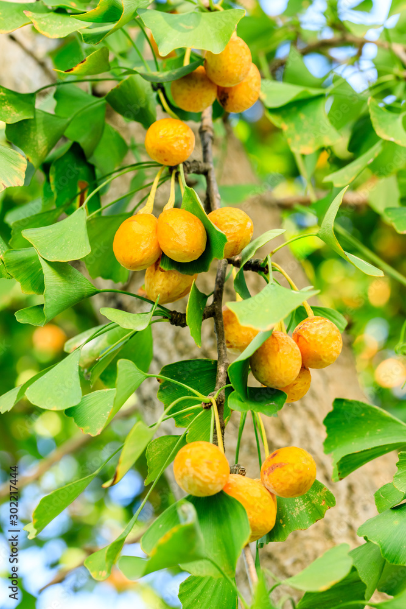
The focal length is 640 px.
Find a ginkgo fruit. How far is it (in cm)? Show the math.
Position in the image: (253, 503)
Edges: (236, 474), (269, 530)
Size in the image = √((269 - 236)² + (530 - 474)²) = 65 px
Physical size ≈ 2.6 cm
Depth = focal length · physical size / size in the image = 640 · 2.6 / 65 = 25.6 cm
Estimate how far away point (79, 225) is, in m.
0.309
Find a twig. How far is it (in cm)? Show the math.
Position in the image: (221, 269)
Edges: (206, 108), (223, 442)
Size in the image = √((223 - 206)² + (442 - 108)²) = 334 px
Physical size ≈ 16.6 cm
Depth = focal length · physical size / size in the image = 640 · 16.6 / 334 = 31.8 cm
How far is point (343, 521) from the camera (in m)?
0.401
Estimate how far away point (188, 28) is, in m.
0.294
